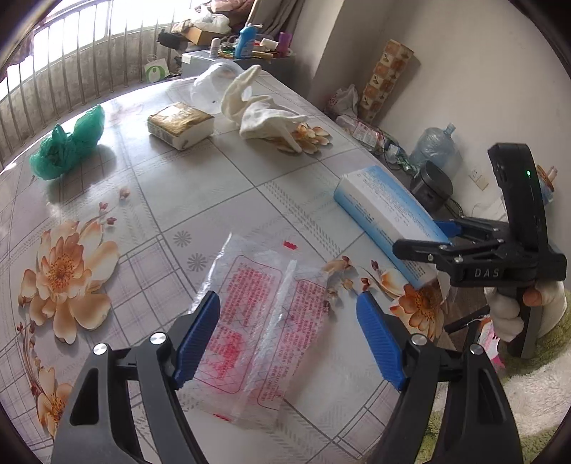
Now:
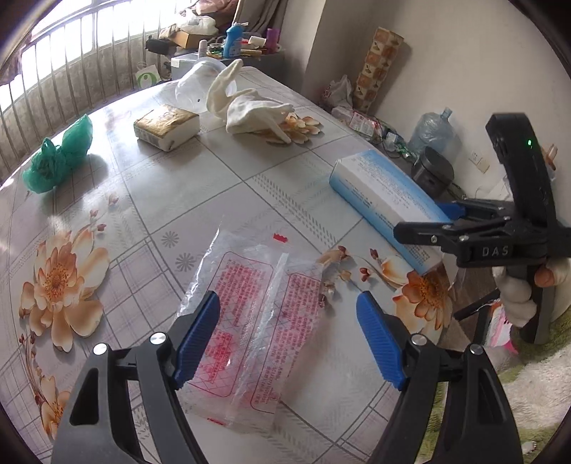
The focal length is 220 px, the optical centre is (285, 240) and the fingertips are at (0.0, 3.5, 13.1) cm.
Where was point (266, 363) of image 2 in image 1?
[274, 362]
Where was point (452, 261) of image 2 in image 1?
[446, 279]
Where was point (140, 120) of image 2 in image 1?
[154, 115]
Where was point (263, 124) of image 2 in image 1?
[277, 132]
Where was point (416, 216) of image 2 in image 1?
[415, 234]
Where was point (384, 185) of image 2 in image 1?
[387, 202]
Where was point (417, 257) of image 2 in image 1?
[413, 272]
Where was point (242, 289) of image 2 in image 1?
[252, 291]
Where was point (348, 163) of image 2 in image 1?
[353, 178]
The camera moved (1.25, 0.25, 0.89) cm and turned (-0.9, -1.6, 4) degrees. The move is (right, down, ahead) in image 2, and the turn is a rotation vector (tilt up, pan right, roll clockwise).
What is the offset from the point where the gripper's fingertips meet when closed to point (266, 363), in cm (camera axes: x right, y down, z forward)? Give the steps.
In image 1: (274, 362)
Lens distortion: significant, but it mostly cancels in the depth
Corrected for the turn = (274, 362) rotated by (0.9, 1.6, -4) degrees = (289, 358)
Shift in x = 289 - 266 = 23 px
Pixels from centre = 289 - 285 = 4 px
Depth = (focal length × move right - pixels from centre × move ahead) / shift = (220 × 1.25 - 4 × 0.89) / 23 = (275 - 3.56) / 23 = 271.44 / 23 = 11.8 cm
Right of the camera ≈ -1.1 cm
Down from the camera ≈ 7.4 cm
Offset = (right, down, depth) - fingertips = (-1.1, 7.4, 11.8) - (0.0, 3.5, 13.1) = (-1.1, 3.9, -1.3) cm
Is that point where the fingertips would close? no
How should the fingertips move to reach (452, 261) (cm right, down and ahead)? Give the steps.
In image 1: (446, 279)
Lens distortion: too large to triangulate
Depth ≈ 14.0 cm
Right of the camera ≈ 13.6 cm
Down from the camera ≈ 1.7 cm
Offset = (right, down, depth) - fingertips = (13.6, 1.7, 14.0) - (0.0, 3.5, 13.1) = (13.6, -1.8, 0.9) cm
Is that point where the fingertips would close? no
